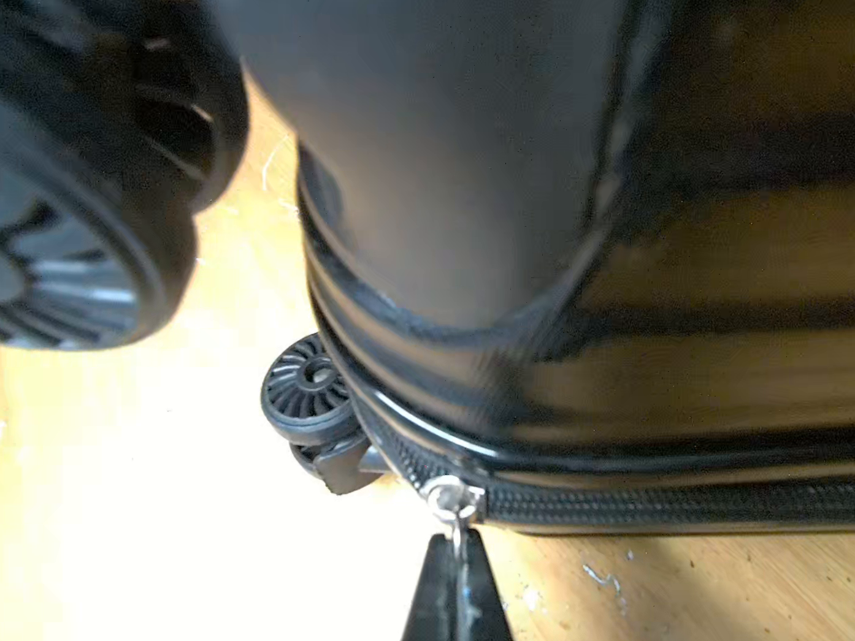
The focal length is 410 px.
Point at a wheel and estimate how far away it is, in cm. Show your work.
Pixel: (309, 394)
Edges: (280, 355), (355, 490)
Apparent span = sqrt((355 - 280)^2 + (490 - 355)^2) = 154 px
Physical span ≈ 6.0 cm
Depth = focal length * physical span / apparent span = 410 * 6.0 / 154 = 16.0 cm
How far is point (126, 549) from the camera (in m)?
0.189
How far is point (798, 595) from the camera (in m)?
0.155
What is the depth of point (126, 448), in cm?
21.6
